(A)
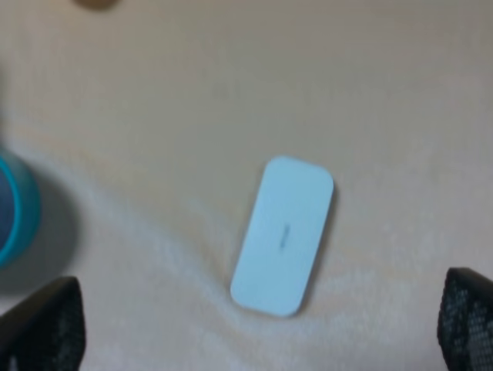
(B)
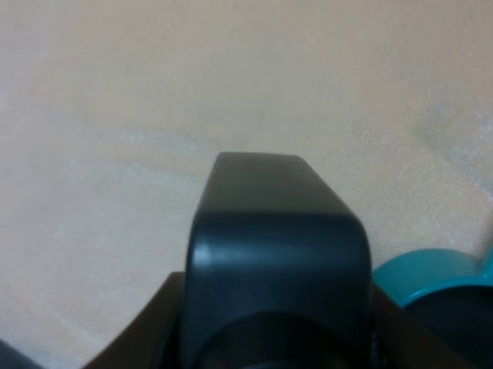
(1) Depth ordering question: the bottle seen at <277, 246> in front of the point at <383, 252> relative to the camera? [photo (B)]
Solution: Yes.
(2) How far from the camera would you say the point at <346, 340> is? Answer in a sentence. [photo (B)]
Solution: The distance from the camera to the point at <346, 340> is 0.090 m.
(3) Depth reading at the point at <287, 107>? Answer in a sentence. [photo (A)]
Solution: The point at <287, 107> lies at roughly 0.417 m from the camera.
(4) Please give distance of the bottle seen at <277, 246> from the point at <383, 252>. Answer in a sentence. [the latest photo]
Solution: Going straight from the bottle seen at <277, 246> to the point at <383, 252> covers 0.219 m.
